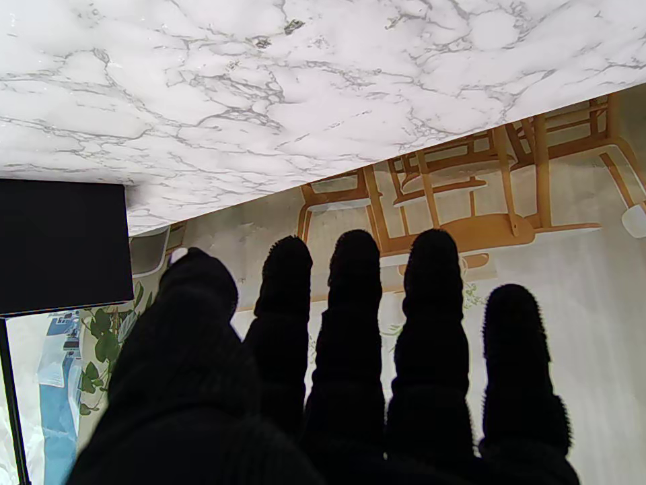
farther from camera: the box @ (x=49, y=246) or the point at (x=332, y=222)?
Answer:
The point at (x=332, y=222)
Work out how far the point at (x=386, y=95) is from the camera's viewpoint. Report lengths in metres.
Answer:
Around 0.33m
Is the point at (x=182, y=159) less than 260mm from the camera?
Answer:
No
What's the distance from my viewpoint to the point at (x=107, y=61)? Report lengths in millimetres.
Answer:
Around 248mm
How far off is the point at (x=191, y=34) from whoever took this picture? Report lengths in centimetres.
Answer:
Around 23cm
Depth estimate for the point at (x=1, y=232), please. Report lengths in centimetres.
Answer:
Around 41cm
